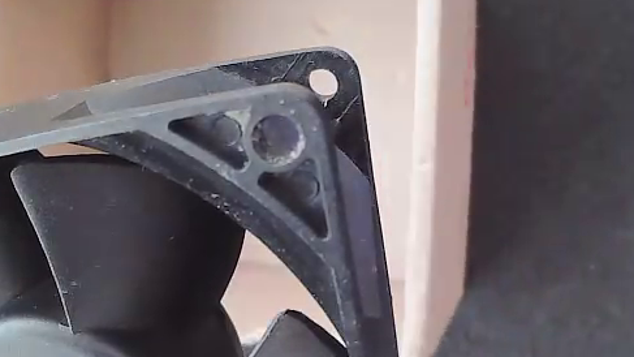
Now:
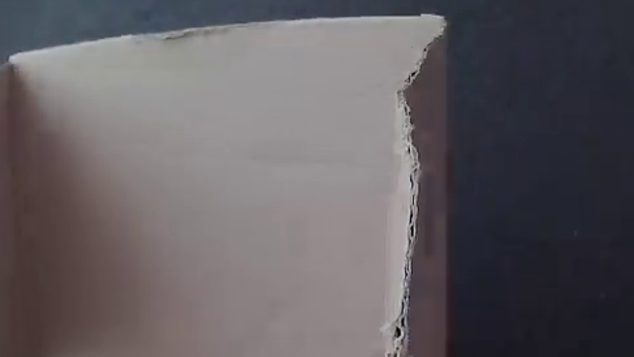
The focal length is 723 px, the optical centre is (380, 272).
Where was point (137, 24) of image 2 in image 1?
out of view
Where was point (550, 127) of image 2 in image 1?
out of view
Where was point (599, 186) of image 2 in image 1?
out of view
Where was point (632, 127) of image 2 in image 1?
out of view
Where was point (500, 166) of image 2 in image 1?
out of view
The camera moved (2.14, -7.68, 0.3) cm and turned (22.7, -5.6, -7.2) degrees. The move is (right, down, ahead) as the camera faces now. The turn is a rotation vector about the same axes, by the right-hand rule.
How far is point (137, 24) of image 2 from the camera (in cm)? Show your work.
In image 1: out of view, so can't triangulate
Depth ≈ 40.9 cm
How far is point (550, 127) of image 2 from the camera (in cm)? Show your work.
In image 1: out of view, so can't triangulate
Depth ≈ 30.3 cm
